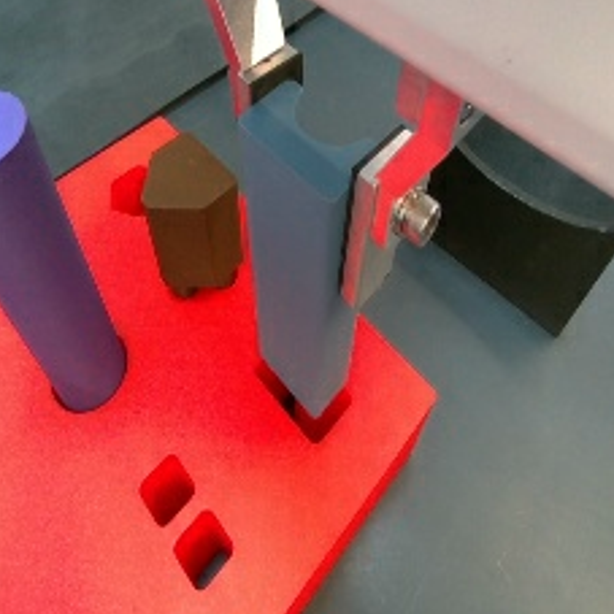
<question>distance camera the spot at pixel x=536, y=98
A rough figure will do. Spell it out.</question>
<answer>Sixty-five millimetres</answer>
<question>What is the distance between the camera and the spot at pixel x=599, y=323? A rough figure will do. Spell it out.</question>
<answer>Two hundred ninety millimetres</answer>
<question>How much further away from here is the spot at pixel x=82, y=93 than the spot at pixel x=301, y=374? A rough figure will do. Spell it out.</question>
<answer>One hundred fifty-eight millimetres</answer>
<question>Camera-to-spot at pixel x=271, y=68 range? A rough figure will do. Spell it out.</question>
<answer>One hundred thirty-two millimetres</answer>
<question>how far away is the spot at pixel x=274, y=93 from the camera in this shot
A rough figure will do. Spell it out.</question>
<answer>One hundred thirty-five millimetres</answer>
<question>what is distance of the spot at pixel x=277, y=342 to the camera
A rough figure will do. Spell it out.</question>
<answer>One hundred seventy-six millimetres</answer>
